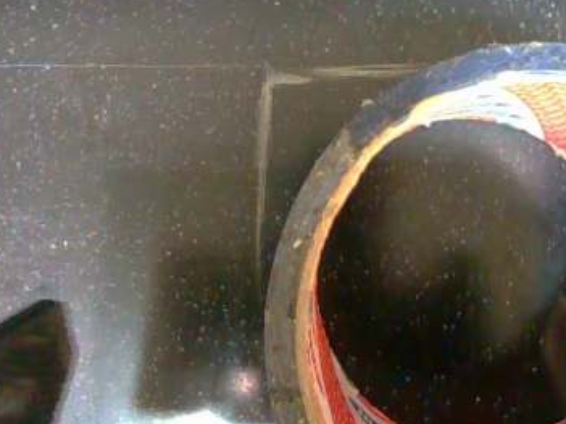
Operator: Which way is the blue tape roll near 555,237, left or right of the gripper jaws?
Robot: Right
